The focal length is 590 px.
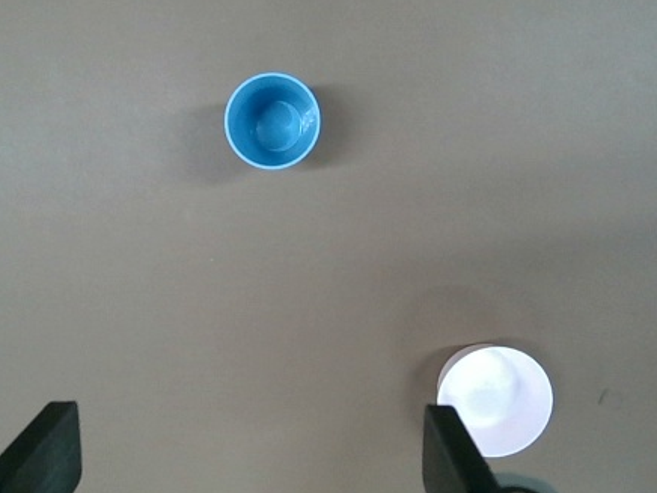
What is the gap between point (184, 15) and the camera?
569mm

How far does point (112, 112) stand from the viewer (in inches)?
22.90

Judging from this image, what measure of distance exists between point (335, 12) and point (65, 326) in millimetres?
436

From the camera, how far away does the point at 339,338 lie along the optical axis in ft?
2.09

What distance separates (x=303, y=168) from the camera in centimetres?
60.3

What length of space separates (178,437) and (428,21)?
20.37 inches

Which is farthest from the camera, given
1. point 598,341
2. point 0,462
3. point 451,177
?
point 598,341

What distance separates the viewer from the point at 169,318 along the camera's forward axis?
2.044 ft

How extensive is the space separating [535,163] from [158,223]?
0.40m

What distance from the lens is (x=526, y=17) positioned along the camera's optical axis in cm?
58.9

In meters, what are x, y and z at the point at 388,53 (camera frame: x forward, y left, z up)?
(0.588, -0.060, 0.196)

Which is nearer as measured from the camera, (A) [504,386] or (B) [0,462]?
(B) [0,462]

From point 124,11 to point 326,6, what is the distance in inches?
8.03

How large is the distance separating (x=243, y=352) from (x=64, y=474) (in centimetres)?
49.8

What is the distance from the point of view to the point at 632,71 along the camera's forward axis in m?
0.60

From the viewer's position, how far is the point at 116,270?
61.1cm

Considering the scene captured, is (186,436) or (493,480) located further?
(186,436)

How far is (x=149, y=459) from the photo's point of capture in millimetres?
649

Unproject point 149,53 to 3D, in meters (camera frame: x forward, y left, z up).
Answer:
(0.574, 0.182, 0.196)

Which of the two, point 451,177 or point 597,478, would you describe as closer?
point 451,177

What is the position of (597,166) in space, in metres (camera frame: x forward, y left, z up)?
(0.620, -0.278, 0.084)

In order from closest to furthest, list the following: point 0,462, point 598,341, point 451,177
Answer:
point 0,462, point 451,177, point 598,341

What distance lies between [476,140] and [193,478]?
0.48 metres
